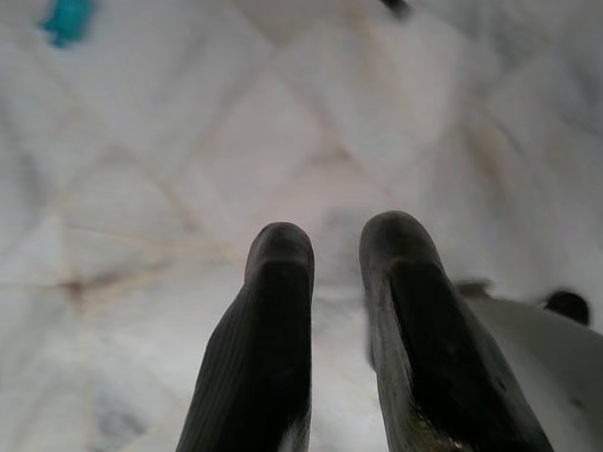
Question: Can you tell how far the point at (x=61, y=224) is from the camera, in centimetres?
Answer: 70.2 cm

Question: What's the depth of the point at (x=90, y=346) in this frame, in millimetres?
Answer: 663 mm

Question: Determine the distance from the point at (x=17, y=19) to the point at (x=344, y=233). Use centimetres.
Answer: 78.1 cm

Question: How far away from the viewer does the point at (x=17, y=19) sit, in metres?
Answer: 0.805 m

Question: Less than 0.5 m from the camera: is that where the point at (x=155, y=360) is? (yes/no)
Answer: No

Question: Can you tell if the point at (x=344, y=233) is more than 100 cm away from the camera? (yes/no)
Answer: No

